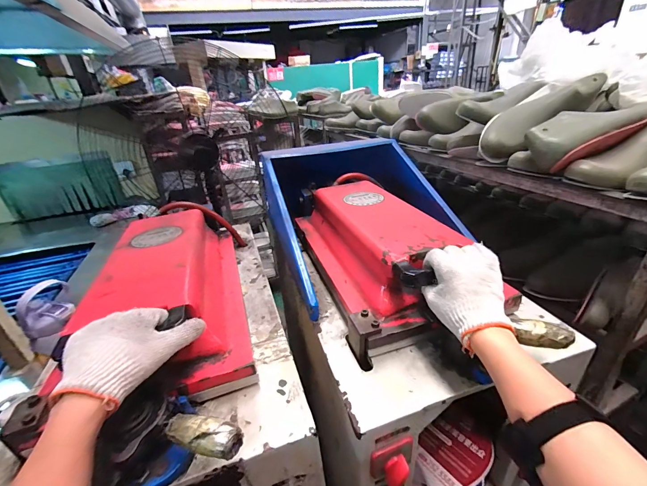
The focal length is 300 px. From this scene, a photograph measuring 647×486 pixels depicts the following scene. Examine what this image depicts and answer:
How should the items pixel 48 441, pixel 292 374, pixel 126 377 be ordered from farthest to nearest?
1. pixel 292 374
2. pixel 126 377
3. pixel 48 441

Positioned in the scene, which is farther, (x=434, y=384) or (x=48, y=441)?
(x=434, y=384)

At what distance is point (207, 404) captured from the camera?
0.428 metres

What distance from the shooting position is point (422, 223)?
578mm

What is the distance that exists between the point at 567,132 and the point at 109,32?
206.1 centimetres

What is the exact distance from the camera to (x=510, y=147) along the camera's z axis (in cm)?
58.9

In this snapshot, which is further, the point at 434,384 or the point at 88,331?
the point at 434,384

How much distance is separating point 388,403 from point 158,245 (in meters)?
0.491

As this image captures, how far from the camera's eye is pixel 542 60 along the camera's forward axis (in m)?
0.707

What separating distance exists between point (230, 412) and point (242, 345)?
9.0 cm

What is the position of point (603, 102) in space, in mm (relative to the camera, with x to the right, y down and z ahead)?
(650, -325, 707)

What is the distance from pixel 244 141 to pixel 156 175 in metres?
0.979

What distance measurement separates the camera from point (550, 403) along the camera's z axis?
0.283 metres

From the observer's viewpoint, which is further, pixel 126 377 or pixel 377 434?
pixel 377 434

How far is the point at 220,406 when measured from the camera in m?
0.426

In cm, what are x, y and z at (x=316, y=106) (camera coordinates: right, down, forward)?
(-4.5, -93.0, 208.4)

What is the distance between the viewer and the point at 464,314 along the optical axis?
1.270 ft

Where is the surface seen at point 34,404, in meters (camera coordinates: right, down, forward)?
(-0.360, 0.201, 0.380)

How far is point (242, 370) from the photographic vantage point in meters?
0.423

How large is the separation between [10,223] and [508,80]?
7.040ft

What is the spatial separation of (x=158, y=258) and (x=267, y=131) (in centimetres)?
152.3

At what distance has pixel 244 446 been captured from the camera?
1.223 ft

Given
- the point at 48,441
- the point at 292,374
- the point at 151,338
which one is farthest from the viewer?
the point at 292,374
